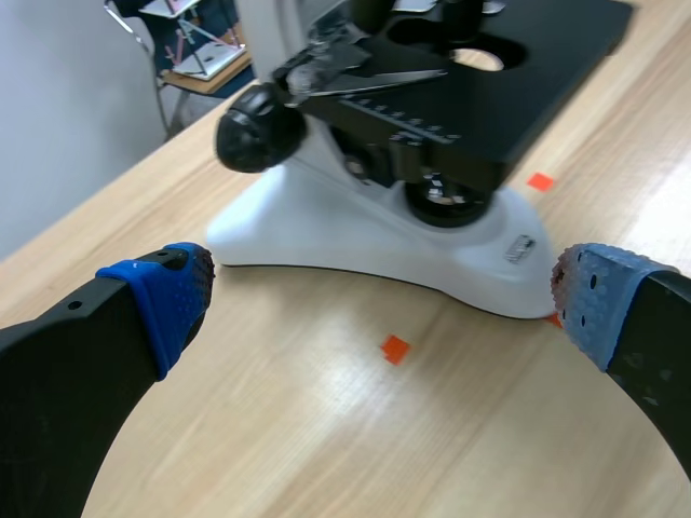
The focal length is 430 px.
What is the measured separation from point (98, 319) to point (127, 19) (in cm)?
141.5

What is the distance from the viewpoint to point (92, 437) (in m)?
0.075

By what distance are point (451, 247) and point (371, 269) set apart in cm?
7.2

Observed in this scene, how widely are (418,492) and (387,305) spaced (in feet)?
0.448

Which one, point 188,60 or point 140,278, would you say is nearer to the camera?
point 140,278

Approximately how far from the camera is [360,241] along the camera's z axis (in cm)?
32.0

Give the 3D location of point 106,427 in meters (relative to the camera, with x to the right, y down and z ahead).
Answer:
(-0.046, 0.030, 0.079)

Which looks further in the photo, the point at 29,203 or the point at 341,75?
the point at 29,203

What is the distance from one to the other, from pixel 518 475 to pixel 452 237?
0.157 m

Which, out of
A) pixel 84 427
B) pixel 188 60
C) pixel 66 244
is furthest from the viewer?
pixel 188 60

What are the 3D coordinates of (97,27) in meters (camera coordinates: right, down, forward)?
(-0.698, -0.665, 1.166)

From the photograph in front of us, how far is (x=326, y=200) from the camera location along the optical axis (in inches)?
13.12

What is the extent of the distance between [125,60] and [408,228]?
1.313m

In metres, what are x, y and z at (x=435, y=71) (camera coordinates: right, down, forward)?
(0.041, -0.093, 0.202)

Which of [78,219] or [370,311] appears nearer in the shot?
[370,311]

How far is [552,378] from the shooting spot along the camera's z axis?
0.293 metres

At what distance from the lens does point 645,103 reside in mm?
429

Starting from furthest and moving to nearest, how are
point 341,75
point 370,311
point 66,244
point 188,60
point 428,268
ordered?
point 188,60, point 66,244, point 370,311, point 428,268, point 341,75

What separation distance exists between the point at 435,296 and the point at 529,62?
0.618 ft

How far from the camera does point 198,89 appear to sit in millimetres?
1103

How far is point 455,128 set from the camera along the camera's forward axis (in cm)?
18.2

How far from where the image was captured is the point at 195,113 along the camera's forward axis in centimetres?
166.2

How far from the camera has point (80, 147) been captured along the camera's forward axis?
123.2 cm
